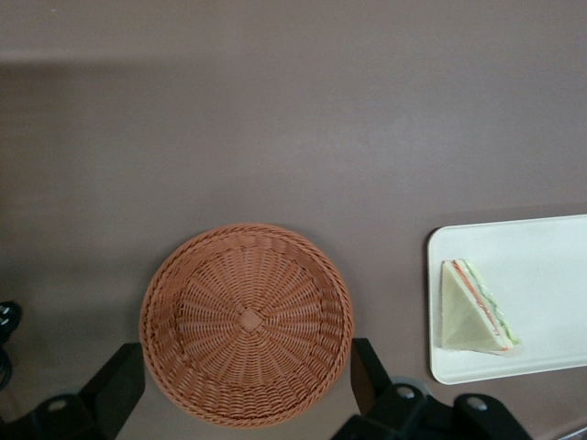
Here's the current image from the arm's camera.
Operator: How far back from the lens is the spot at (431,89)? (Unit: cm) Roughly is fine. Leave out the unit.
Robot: 55
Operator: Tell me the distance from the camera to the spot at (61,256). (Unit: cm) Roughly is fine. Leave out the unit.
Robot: 51
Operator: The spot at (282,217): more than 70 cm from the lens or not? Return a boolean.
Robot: False
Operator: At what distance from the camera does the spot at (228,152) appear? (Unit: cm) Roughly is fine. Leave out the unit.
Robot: 52
